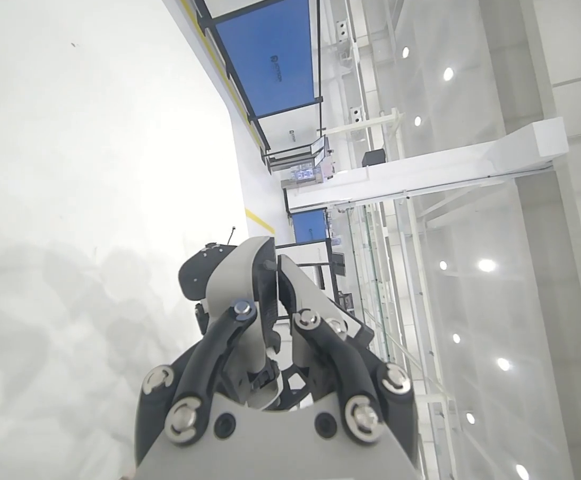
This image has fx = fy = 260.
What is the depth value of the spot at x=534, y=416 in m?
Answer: about 3.09 m
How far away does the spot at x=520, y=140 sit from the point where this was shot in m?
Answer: about 2.84 m
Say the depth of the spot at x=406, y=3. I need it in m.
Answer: about 4.59 m
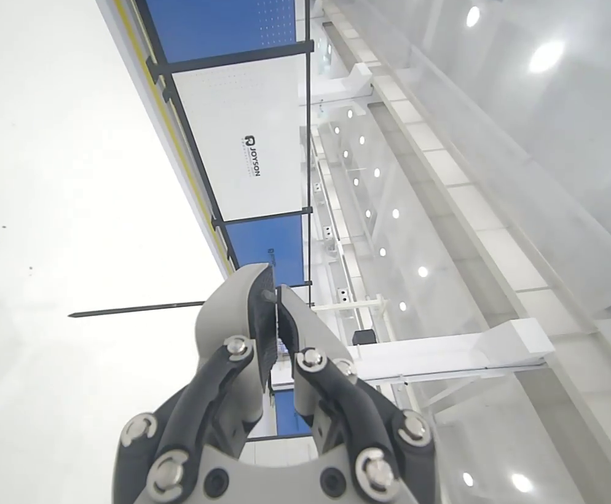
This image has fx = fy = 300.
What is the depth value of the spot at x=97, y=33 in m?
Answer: about 0.29 m
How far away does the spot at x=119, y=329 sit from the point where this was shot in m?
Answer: about 0.24 m
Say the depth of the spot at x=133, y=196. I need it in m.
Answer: about 0.31 m
